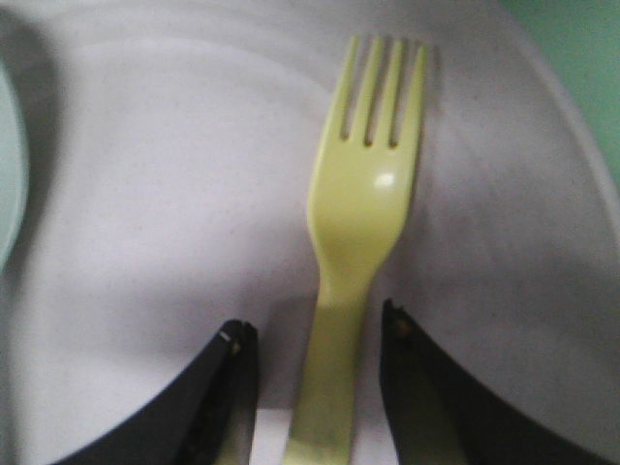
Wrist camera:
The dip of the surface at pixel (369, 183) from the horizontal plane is 2°.
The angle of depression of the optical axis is 82°.
